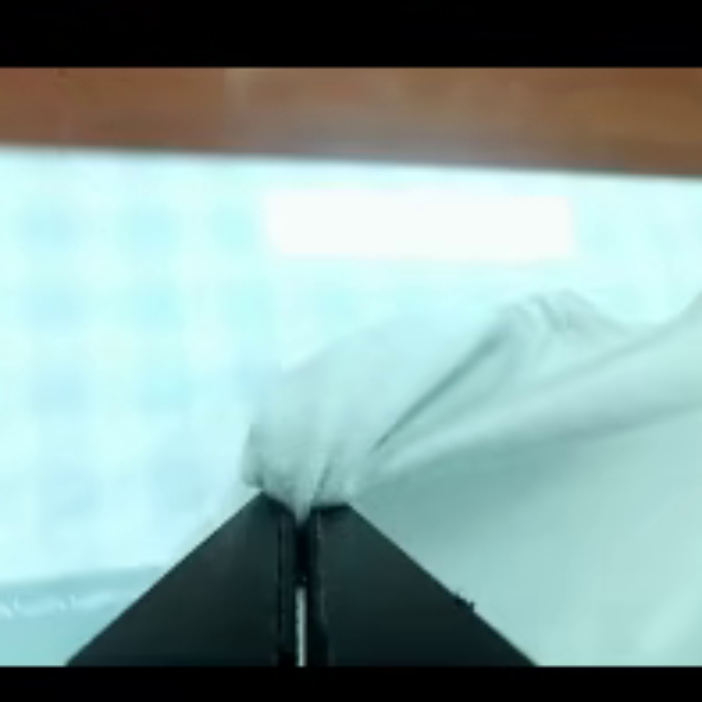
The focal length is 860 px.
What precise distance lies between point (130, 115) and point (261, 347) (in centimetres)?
24.8

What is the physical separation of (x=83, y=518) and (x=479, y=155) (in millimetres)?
537

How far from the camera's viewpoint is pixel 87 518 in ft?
1.882

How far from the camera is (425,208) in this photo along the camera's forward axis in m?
0.821

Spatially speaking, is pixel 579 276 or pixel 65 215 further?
pixel 579 276

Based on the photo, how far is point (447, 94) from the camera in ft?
2.966

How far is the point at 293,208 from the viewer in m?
0.767

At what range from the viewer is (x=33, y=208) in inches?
26.70

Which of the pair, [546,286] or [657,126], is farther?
[657,126]

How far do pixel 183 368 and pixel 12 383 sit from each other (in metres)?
0.125

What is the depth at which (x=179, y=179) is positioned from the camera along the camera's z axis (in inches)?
29.13

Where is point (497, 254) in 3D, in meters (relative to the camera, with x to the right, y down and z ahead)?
(0.138, -0.091, 0.825)

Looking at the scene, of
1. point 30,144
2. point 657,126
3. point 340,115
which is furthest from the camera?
point 657,126

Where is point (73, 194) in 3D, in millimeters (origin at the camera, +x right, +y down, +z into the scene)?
(-228, -129, 697)

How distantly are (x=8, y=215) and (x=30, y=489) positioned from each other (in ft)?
0.756

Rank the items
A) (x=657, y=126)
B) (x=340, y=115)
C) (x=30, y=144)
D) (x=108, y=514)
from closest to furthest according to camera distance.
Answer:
1. (x=108, y=514)
2. (x=30, y=144)
3. (x=340, y=115)
4. (x=657, y=126)

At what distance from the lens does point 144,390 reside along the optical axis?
0.634 meters

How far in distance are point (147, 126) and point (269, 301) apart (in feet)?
0.648

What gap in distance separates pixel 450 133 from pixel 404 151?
0.211 ft

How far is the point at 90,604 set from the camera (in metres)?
0.547

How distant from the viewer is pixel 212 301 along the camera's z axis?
0.692 meters

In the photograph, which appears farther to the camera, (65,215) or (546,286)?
(546,286)

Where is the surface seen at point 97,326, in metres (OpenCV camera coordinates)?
(-0.193, -0.019, 0.647)
